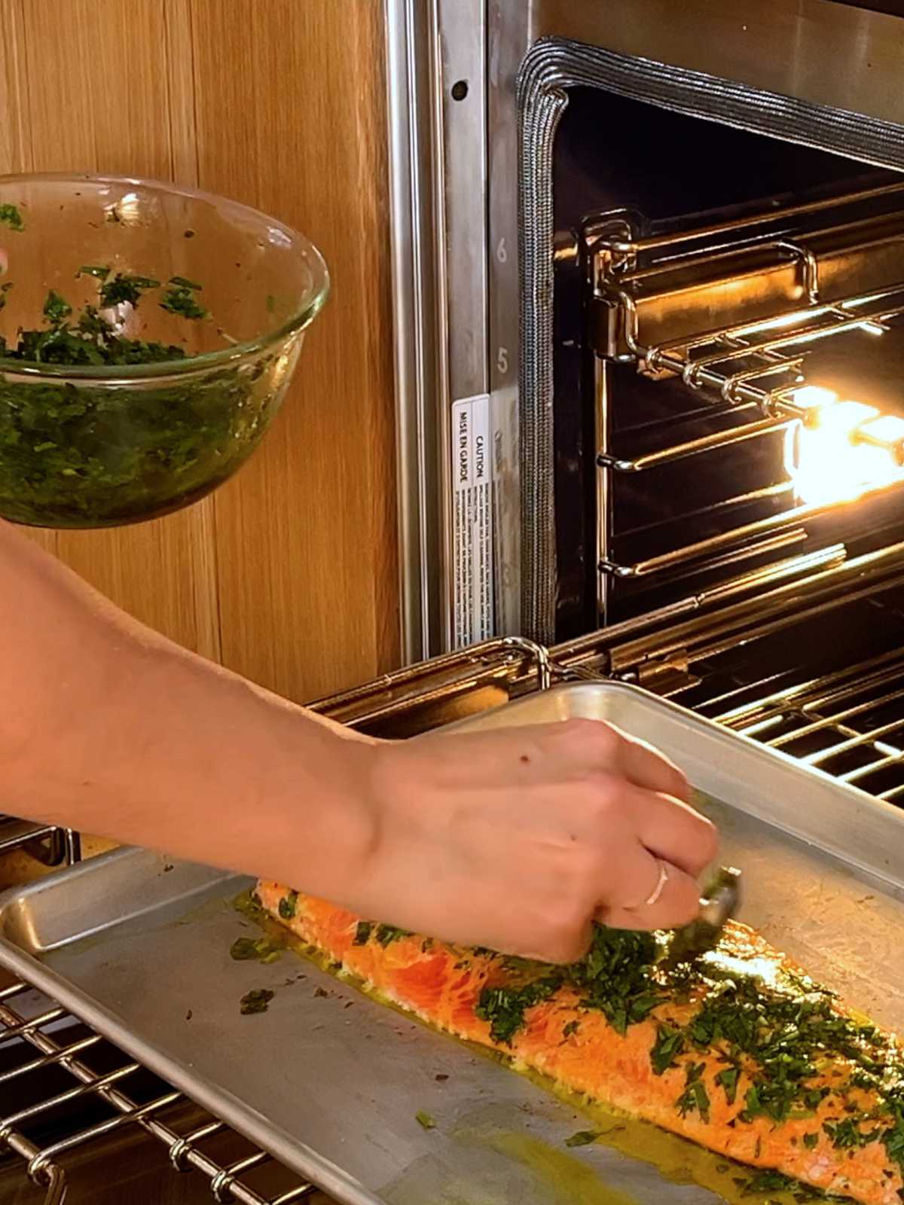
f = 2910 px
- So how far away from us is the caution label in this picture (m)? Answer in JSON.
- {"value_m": 1.31}
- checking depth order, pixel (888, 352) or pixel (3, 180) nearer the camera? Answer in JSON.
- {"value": "pixel (3, 180)"}
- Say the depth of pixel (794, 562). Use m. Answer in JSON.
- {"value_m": 1.37}
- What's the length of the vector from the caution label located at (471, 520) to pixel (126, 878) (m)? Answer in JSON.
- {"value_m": 0.24}
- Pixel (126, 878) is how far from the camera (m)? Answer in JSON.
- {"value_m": 1.20}
